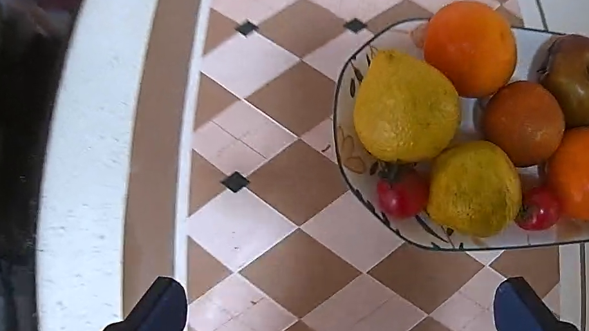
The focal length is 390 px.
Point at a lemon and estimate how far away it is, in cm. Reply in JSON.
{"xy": [408, 105], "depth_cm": 20.3}
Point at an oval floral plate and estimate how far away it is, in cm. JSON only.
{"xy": [362, 172], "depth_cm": 23.7}
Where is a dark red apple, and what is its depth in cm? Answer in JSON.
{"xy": [580, 73], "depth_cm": 21.7}
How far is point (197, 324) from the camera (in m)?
0.24
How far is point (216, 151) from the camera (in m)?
0.27
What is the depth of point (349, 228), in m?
0.26
